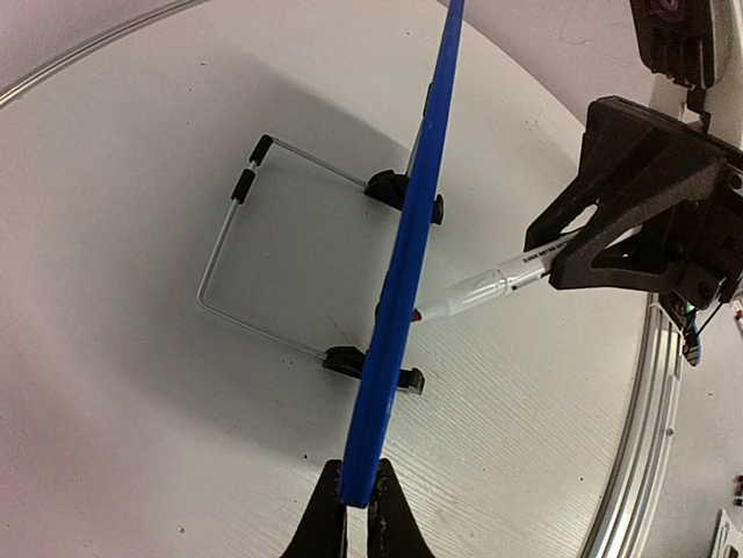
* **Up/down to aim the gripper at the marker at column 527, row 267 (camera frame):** up
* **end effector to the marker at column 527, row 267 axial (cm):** 4.9
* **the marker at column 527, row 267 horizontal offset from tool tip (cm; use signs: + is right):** +5.4
